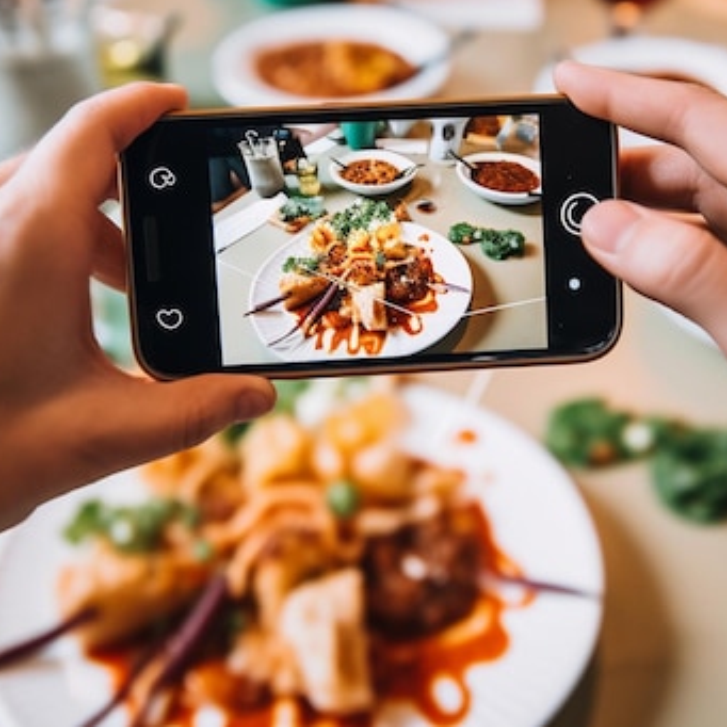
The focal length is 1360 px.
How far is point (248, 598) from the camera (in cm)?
72.8
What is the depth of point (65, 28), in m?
0.997
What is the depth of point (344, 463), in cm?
77.2
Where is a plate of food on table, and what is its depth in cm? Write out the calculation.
Position in the image: (331, 56)
Opposite edges: (212, 62), (448, 50)
Apparent size = √((448 - 212)² + (62 - 50)²) = 236 px
Real size ≈ 19.0 cm
Depth = focal length × real size / apparent size = 1360 × 19.0 / 236 = 109.5 cm
